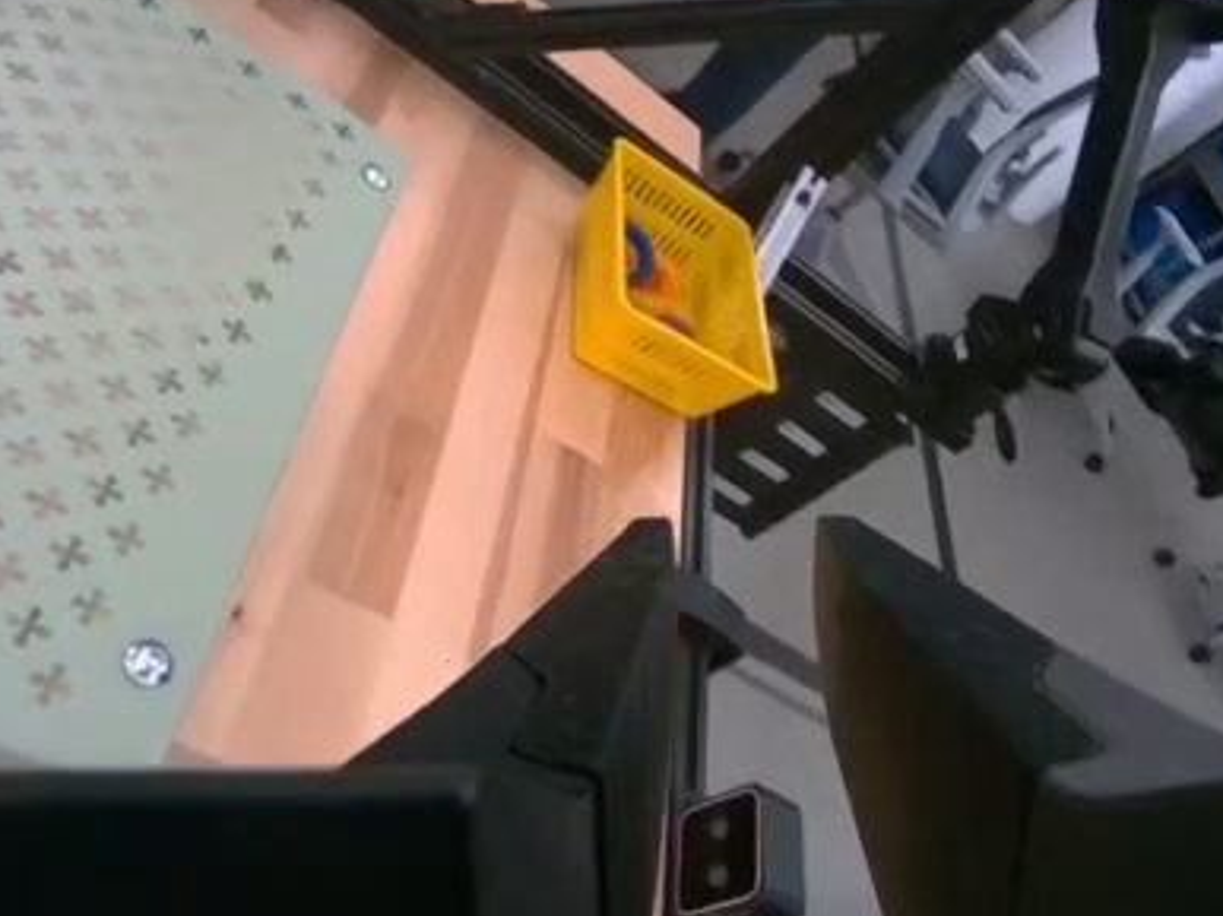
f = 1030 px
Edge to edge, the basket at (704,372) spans 12.7 cm.
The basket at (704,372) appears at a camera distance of 57.0 cm.
